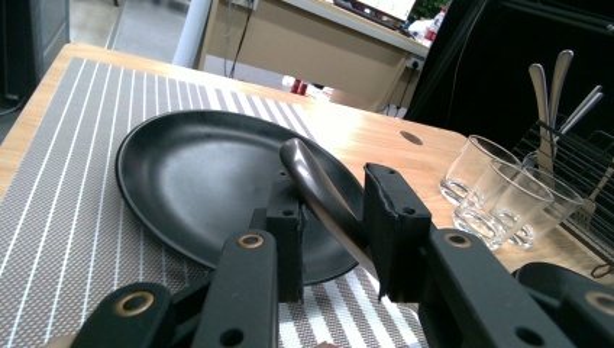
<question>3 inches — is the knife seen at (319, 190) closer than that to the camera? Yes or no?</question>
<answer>no</answer>
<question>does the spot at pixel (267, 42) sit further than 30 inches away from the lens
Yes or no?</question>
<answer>yes</answer>
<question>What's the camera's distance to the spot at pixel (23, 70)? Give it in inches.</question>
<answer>43.2 inches</answer>
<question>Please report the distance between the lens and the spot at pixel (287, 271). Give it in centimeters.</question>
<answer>8.2 centimeters</answer>
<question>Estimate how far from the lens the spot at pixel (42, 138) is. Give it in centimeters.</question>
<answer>24.3 centimeters</answer>
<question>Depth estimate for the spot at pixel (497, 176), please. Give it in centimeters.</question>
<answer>33.9 centimeters</answer>
